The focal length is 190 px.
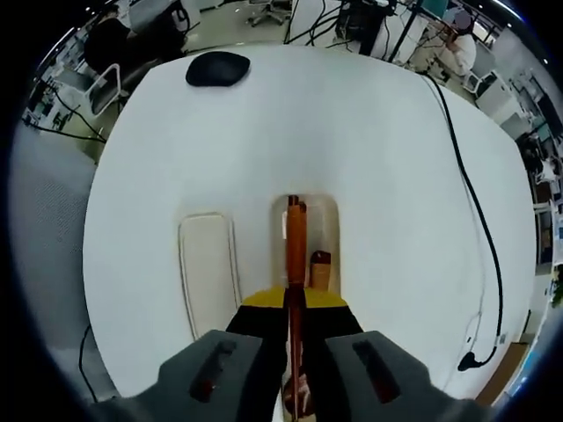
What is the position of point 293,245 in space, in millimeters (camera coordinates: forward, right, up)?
(126, 2, -28)

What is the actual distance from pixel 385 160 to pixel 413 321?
6.96 inches

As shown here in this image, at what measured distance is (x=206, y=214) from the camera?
0.509ft

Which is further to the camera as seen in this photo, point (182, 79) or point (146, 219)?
point (182, 79)

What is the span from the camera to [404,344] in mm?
128

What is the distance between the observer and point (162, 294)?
0.134 meters

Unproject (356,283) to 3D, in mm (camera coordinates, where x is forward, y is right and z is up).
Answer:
(145, 58, -68)

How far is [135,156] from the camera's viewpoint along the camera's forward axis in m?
0.170

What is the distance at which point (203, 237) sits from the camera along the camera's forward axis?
150 mm

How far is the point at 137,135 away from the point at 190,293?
0.218 metres

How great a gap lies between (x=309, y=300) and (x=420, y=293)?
13.8 cm

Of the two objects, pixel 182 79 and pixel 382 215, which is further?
pixel 182 79

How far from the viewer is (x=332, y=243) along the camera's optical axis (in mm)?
151

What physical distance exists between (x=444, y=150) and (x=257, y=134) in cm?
25.4

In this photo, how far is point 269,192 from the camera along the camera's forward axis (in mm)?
163

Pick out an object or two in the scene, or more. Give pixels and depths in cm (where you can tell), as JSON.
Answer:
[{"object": "brown wooden-handled utensil", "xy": [296, 236], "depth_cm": 12.8}, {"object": "black mouse", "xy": [217, 68], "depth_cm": 18.3}, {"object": "open beige cutlery case", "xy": [330, 230], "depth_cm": 15.2}, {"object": "black cable", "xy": [486, 232]}]

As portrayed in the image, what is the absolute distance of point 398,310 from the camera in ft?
0.454

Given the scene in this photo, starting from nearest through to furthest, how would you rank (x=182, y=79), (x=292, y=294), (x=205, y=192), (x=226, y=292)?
(x=292, y=294), (x=226, y=292), (x=205, y=192), (x=182, y=79)
